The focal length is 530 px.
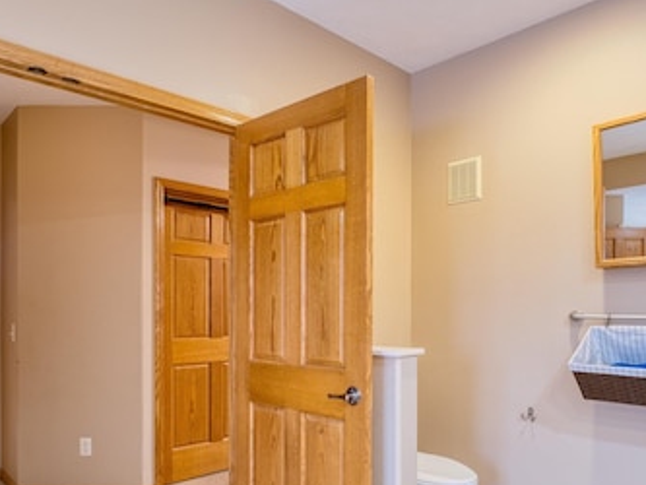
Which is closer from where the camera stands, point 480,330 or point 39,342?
point 480,330

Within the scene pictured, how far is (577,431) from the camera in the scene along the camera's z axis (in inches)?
91.7

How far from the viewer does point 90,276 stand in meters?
3.63

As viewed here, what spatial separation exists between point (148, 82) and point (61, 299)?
2.08m

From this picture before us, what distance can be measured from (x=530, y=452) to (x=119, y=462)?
258 cm

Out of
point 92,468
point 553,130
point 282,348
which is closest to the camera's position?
point 282,348

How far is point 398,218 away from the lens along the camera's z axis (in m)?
3.11

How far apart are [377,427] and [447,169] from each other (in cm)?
163

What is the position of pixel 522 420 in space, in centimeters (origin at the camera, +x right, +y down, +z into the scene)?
(101, 89, 253)

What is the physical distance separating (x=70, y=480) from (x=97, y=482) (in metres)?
0.18

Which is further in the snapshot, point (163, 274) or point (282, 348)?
point (163, 274)

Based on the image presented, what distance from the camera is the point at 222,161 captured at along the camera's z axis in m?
4.02

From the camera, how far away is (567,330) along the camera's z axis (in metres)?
2.40

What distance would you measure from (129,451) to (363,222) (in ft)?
8.48

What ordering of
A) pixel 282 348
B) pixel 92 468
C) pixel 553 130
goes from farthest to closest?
pixel 92 468 → pixel 553 130 → pixel 282 348

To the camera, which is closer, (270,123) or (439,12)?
(270,123)

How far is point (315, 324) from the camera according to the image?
1943mm

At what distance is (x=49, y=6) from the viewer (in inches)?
75.8

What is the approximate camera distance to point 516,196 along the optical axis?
268 cm

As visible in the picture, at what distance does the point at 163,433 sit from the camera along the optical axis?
355 cm

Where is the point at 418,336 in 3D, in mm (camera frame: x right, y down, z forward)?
(566, 562, 3062)

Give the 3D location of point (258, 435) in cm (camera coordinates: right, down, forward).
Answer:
(-26, 81, 215)

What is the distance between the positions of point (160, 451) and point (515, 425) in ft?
7.61
